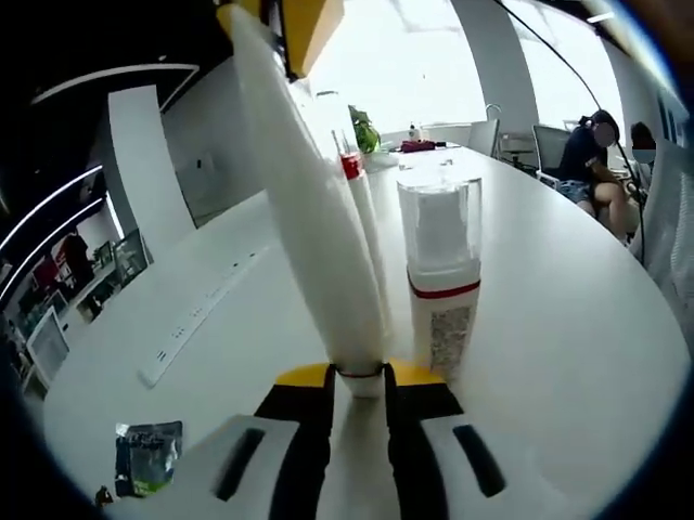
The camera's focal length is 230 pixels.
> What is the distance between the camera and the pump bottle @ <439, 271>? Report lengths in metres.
approximately 0.077 metres
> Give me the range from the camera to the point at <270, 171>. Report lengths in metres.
approximately 0.060 metres
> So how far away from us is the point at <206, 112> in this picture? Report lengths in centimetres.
approximately 211.8 centimetres
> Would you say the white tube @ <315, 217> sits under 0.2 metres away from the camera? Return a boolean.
true
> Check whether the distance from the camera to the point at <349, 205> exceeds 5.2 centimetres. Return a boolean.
true
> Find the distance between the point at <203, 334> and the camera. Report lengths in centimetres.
approximately 21.4 centimetres
